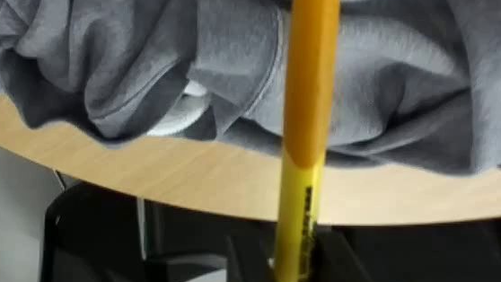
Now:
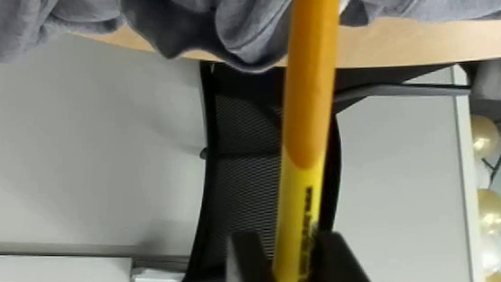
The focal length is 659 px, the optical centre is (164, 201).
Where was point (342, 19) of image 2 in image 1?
[194, 131]
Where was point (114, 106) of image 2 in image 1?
out of view
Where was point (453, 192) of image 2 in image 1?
out of view
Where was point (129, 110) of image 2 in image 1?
out of view
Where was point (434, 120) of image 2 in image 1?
out of view
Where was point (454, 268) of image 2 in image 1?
out of view
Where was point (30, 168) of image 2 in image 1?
out of view
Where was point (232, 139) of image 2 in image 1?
out of view
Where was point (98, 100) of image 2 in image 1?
out of view
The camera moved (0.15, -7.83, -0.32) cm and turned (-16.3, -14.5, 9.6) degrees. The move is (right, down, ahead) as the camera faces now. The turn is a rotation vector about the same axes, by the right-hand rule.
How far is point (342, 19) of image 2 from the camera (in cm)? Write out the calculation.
In image 1: (194, 131)
Lens distortion: small
With the camera's turn undone = (194, 131) rotated by (16.3, 14.5, -9.6) degrees = (345, -98)
Disparity in y = -98 - 19 = -117 px
Pixels from centre = -98 - 201 = -299 px
Depth = (focal length * move down - pixels from centre * move ahead) / disparity = (659 * (-7.83) - (-299) * (-0.32)) / (-117) = (-5159.97 - 95.68) / (-117) = -5255.65 / (-117) = 44.9 cm
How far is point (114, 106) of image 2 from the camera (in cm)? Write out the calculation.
In image 1: out of view, so can't triangulate
Estimated depth ≈ 158.5 cm
